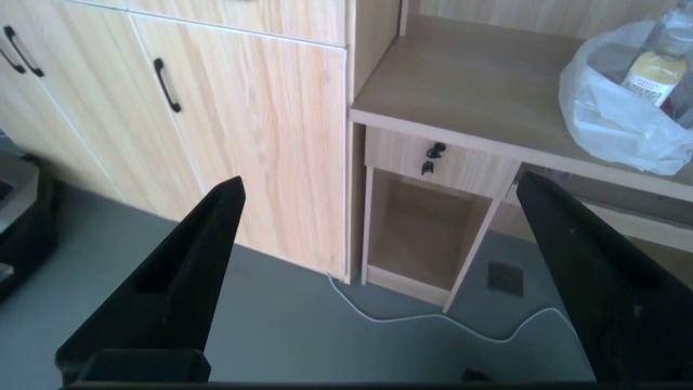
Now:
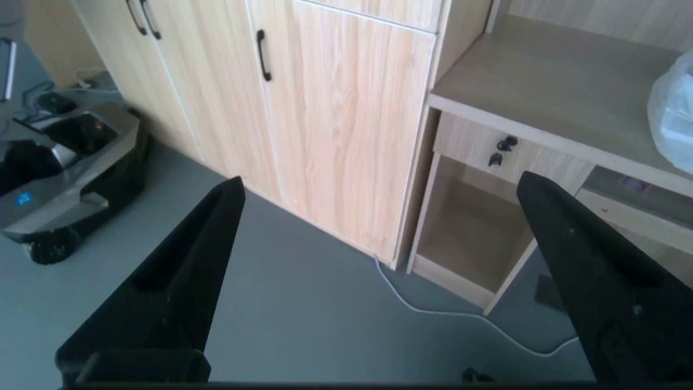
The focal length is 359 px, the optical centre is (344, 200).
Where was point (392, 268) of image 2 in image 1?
[346, 282]
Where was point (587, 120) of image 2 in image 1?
[507, 118]
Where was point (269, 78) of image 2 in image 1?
[178, 109]
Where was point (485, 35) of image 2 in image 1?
[399, 38]
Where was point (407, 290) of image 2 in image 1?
[365, 303]
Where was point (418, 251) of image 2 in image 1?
[369, 262]
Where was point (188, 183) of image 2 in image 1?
[112, 228]
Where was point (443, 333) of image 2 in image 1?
[406, 339]
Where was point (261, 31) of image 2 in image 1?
[158, 60]
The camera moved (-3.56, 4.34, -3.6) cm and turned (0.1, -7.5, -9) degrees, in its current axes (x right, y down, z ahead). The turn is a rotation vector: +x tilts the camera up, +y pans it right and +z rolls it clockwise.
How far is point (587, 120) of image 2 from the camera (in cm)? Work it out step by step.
Same point in image 1: (507, 118)
Lens distortion: small
Corrected for the turn = (507, 118) rotated by (-0.1, 7.5, 9) degrees = (579, 145)
Shift in y = 145 - 120 = 25 px
Pixels from centre = 145 - 200 = -55 px
Depth = (focal length * move down - pixels from centre * move ahead) / shift = (359 * 4.34 - (-55) * (-3.6)) / 25 = (1558.06 - 198) / 25 = 1360.06 / 25 = 54.4 cm
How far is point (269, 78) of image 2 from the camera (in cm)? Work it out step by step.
Same point in image 1: (178, 109)
Lens distortion: small
Corrected for the turn = (178, 109) rotated by (-0.1, 7.5, 9) degrees = (247, 94)
Shift in x = 247 - 269 = -22 px
Pixels from centre = 247 - 344 = -97 px
Depth = (focal length * move right - pixels from centre * move ahead) / shift = (359 * (-3.56) - (-97) * (-3.6)) / (-22) = (-1278.04 - 349.2) / (-22) = -1627.24 / (-22) = 74.0 cm
